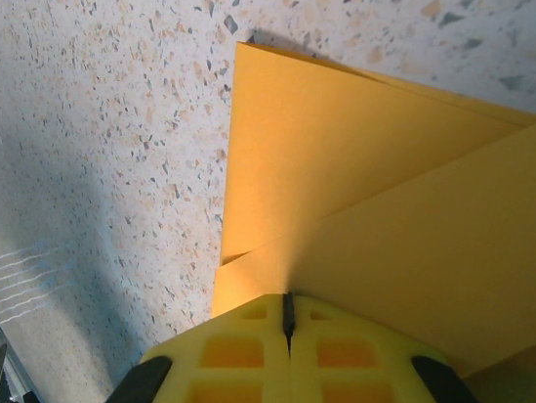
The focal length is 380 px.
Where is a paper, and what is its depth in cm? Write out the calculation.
Pixel: (472, 257)
Endpoints: (394, 184), (477, 370)
Span in the image = √((477 − 394)² + (370 − 184)²) = 204 px
Physical span ≈ 3.3 cm
Depth = focal length × physical span / span in the image = 380 × 3.3 / 204 = 6.1 cm
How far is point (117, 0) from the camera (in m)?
0.120
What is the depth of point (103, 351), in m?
0.218
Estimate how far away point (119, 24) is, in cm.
12.3
